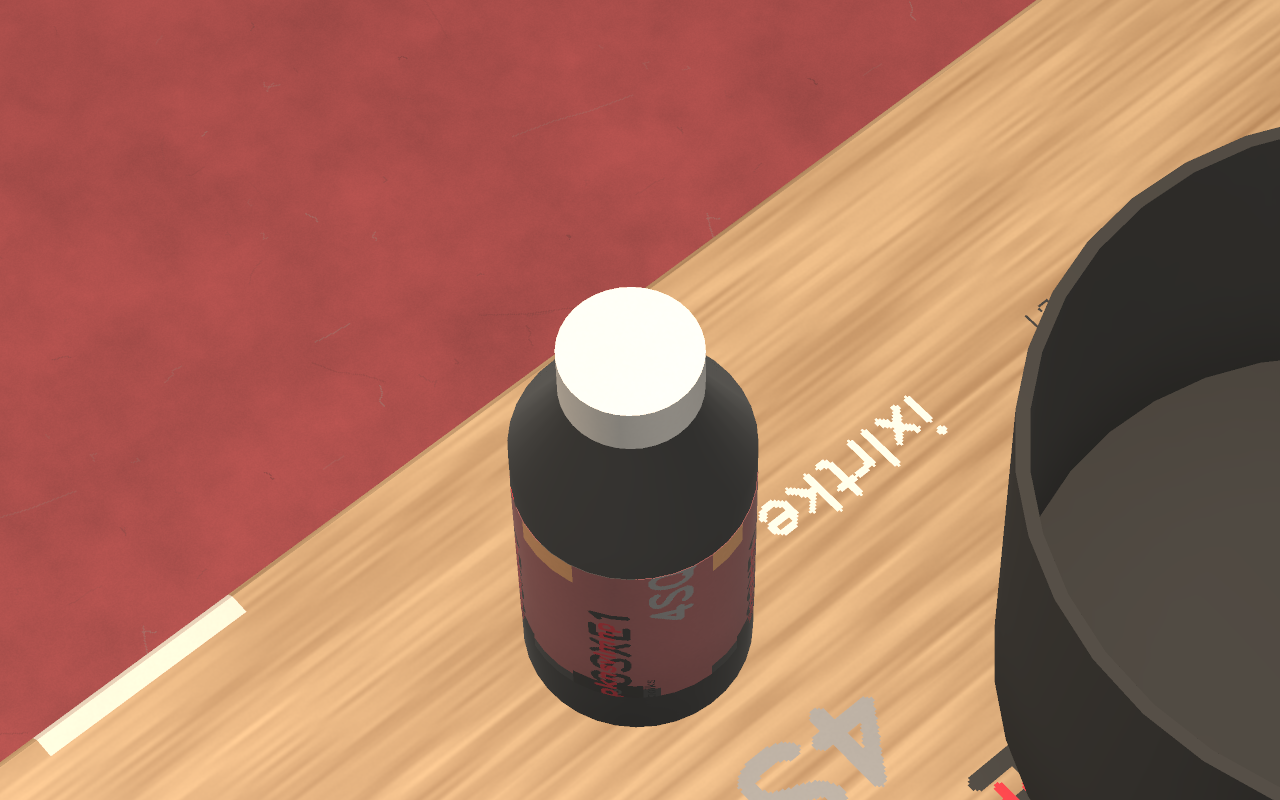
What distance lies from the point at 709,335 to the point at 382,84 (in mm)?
986

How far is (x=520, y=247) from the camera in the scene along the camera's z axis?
177.0 centimetres

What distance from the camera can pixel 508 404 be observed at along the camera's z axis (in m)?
0.85

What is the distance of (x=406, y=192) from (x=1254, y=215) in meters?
1.03

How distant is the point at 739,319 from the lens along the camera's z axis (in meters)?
0.86

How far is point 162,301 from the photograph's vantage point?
1.76m

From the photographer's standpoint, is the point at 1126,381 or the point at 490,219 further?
the point at 490,219

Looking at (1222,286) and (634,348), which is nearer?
(634,348)

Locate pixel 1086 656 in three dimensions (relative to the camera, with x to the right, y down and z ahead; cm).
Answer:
(8.8, 5.0, 70.9)

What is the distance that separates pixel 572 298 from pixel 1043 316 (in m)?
1.02

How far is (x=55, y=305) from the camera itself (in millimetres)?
1756

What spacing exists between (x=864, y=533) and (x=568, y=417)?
12.8cm

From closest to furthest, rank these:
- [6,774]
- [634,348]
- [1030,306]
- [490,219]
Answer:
1. [634,348]
2. [6,774]
3. [1030,306]
4. [490,219]

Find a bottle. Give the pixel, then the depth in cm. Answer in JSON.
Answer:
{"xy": [634, 513], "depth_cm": 73.0}

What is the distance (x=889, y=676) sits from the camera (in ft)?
2.66

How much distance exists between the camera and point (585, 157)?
179.7cm

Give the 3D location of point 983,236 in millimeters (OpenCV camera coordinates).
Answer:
(83, -39, 870)

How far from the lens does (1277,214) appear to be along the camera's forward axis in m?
0.79
